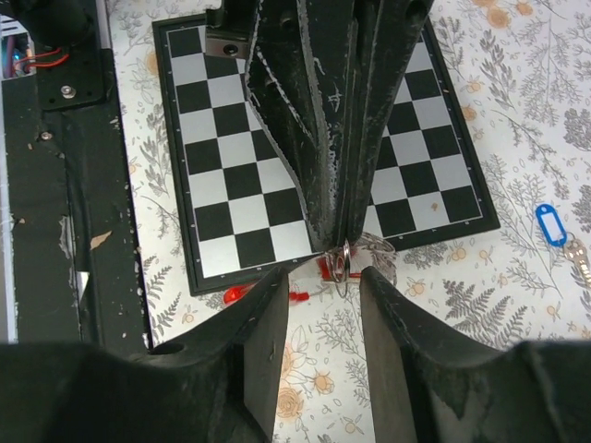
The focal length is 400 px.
If you guide a person facing the camera toward the chessboard at (429, 205) by clock directions, with 12 straight ahead, is it closer to 3 o'clock or 9 o'clock?
9 o'clock
If the goal is to get the blue-tagged key at (554, 233) nearer the photo's vertical midline, should I tap its right or left side?
right
